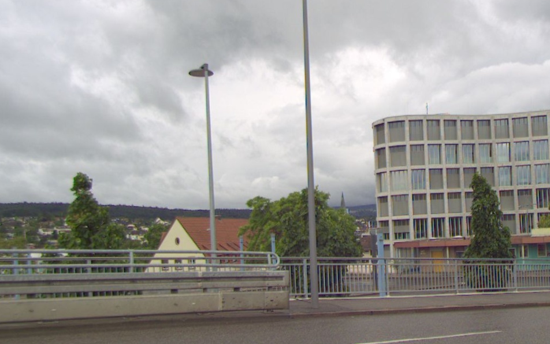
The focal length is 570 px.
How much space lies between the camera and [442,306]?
12.6 meters

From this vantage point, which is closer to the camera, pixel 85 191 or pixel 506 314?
pixel 506 314

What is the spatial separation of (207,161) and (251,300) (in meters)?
4.88

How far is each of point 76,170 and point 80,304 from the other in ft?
13.6

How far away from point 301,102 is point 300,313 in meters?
4.38

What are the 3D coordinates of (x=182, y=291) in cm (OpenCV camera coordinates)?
(-170, 214, 1064)

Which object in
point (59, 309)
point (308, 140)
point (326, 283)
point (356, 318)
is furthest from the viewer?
point (326, 283)

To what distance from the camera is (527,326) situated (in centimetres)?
923

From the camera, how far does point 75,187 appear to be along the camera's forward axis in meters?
13.3

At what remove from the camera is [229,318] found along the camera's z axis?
35.1ft

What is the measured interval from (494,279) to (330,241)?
6.27 meters

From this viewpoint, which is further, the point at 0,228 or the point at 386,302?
the point at 0,228

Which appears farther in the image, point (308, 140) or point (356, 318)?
point (308, 140)

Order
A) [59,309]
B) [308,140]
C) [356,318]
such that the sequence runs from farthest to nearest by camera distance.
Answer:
[308,140]
[356,318]
[59,309]

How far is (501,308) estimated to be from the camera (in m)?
12.2

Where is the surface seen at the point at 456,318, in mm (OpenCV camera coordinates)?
(3499, 2708, 10521)

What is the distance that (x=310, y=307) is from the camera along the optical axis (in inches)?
464

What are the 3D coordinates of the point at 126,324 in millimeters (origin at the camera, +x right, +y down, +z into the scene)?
(-2547, 2535, 9992)

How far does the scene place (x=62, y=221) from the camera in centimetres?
1319

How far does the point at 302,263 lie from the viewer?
14.0 m

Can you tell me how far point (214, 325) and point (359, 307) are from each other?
324 centimetres

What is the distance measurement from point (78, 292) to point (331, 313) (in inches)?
208

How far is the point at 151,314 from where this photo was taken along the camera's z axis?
1027 cm
